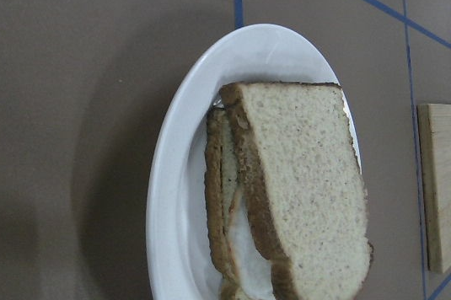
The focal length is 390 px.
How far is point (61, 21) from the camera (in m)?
0.186
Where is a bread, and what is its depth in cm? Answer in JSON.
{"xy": [300, 174], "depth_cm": 23.2}
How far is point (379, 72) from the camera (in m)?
0.472
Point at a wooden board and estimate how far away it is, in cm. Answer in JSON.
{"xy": [432, 115], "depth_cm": 56.5}
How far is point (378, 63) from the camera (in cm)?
47.4
